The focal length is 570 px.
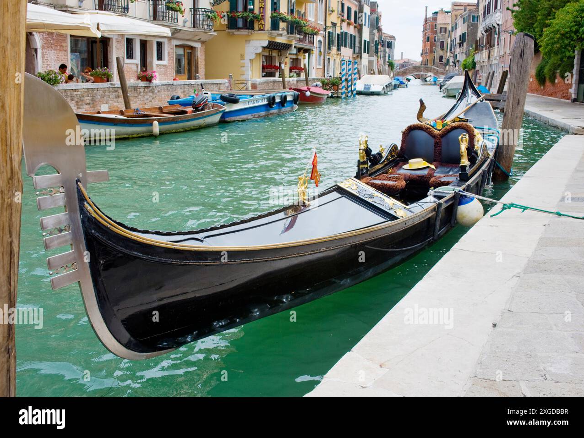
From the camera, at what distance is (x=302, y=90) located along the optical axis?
24124 mm

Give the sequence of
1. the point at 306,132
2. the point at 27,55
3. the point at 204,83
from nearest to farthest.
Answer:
1. the point at 27,55
2. the point at 306,132
3. the point at 204,83

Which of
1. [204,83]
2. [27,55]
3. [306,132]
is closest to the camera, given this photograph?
[27,55]

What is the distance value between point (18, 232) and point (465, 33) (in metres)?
62.7

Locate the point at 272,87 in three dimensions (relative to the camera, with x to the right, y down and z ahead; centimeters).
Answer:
(-82, -552, 2405)

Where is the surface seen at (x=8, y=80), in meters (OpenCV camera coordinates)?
(-0.94, -0.46, 1.90)

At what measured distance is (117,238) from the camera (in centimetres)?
274

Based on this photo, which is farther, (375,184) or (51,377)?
(375,184)

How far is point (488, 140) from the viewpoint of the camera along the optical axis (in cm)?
813

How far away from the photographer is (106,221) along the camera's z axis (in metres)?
2.66

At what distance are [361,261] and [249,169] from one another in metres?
5.68

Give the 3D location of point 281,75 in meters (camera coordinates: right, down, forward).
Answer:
(-0.41, -5.83, 23.38)

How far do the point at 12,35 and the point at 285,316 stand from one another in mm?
2495

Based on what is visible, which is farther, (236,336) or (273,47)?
(273,47)

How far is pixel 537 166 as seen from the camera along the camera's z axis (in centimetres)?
752

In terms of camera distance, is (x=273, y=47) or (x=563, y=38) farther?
(x=273, y=47)

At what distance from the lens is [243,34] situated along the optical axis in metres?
23.2

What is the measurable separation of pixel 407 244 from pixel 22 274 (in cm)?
308

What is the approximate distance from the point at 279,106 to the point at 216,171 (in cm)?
1057

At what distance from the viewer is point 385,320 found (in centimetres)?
299

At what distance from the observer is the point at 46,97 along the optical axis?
7.40 feet

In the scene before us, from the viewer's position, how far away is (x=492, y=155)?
7251 millimetres
